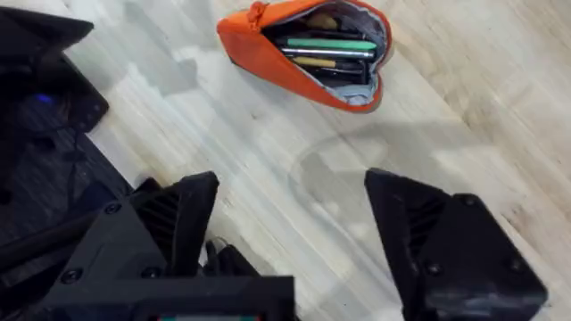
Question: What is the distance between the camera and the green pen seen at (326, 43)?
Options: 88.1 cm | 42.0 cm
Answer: 42.0 cm

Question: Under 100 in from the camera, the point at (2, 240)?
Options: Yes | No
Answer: Yes

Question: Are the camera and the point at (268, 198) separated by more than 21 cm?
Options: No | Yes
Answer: Yes

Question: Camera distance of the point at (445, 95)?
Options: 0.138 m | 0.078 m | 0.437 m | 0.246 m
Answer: 0.437 m

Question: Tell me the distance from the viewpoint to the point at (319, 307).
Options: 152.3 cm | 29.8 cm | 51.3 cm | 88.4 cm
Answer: 51.3 cm

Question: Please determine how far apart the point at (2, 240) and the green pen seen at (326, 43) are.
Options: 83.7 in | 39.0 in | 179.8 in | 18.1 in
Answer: 83.7 in

